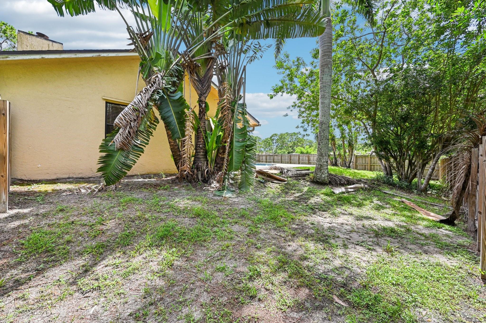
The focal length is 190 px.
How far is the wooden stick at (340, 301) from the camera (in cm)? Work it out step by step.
Opposite edges: (332, 295), (347, 306)
Actual size: about 18.7 cm
Size in pixels = sqrt((347 - 332)^2 + (306 - 295)^2) = 19 px
Distance from the camera = focal length * actual size / size in pixels = 190 * 18.7 / 19 = 187.0 cm
